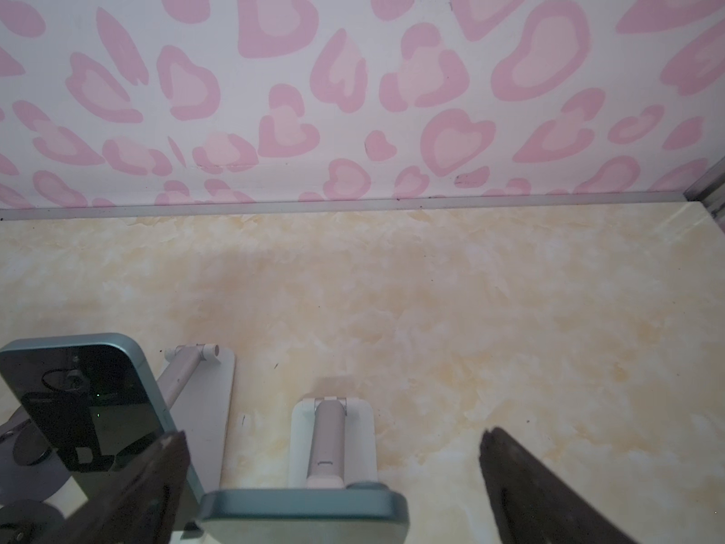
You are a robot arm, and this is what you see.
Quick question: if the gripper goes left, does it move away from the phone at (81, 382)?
no
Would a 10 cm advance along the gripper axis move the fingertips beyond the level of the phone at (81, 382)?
yes
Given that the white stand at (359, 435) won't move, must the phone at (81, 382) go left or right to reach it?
right
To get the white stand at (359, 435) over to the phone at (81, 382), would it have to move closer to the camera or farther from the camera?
closer
